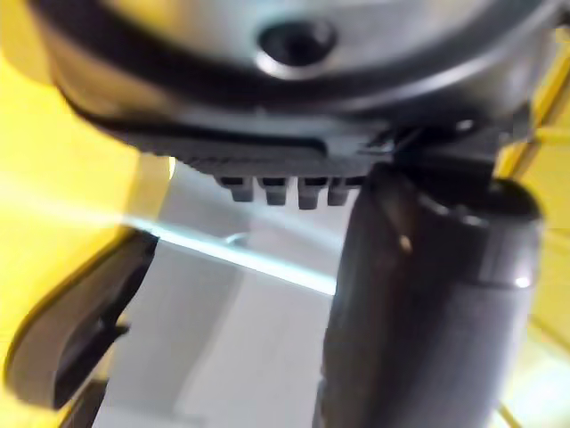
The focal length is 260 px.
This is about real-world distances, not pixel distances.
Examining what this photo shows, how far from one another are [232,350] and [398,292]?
65.9cm

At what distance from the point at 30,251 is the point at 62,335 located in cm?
7.8

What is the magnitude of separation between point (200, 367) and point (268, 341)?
0.166m

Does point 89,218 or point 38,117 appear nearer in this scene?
point 38,117

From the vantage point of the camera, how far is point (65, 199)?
0.728ft

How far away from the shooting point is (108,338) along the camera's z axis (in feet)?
1.108

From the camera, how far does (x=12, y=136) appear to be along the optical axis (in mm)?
145

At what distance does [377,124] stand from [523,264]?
3.4 centimetres

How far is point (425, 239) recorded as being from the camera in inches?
1.80

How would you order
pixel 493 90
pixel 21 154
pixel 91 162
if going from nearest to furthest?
pixel 493 90, pixel 21 154, pixel 91 162

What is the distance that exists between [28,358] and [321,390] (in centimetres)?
26.9

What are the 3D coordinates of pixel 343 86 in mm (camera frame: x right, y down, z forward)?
(8, -25, 46)

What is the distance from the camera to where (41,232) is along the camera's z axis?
0.205m

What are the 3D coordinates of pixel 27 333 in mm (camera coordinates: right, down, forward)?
(-216, 83, 207)

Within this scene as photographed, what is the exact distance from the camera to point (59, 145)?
191 millimetres

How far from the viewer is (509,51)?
40 mm

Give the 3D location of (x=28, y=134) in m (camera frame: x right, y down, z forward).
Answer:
(-0.163, -0.057, 0.157)

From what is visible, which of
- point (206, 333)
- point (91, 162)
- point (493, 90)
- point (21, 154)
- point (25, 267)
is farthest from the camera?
point (206, 333)

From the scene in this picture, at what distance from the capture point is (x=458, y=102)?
4.7cm

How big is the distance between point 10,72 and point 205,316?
1.805 ft

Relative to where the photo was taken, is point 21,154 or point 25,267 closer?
point 21,154

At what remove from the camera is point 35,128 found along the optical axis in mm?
161
